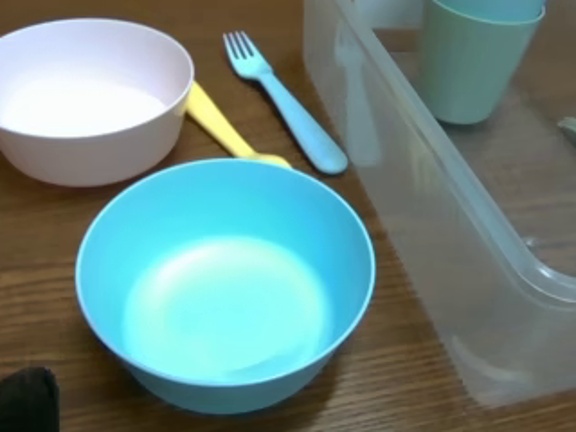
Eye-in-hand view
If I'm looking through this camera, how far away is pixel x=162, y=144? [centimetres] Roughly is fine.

roughly 33 cm

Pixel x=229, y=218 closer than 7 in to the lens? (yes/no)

no

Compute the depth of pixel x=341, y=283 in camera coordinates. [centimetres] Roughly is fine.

roughly 27 cm

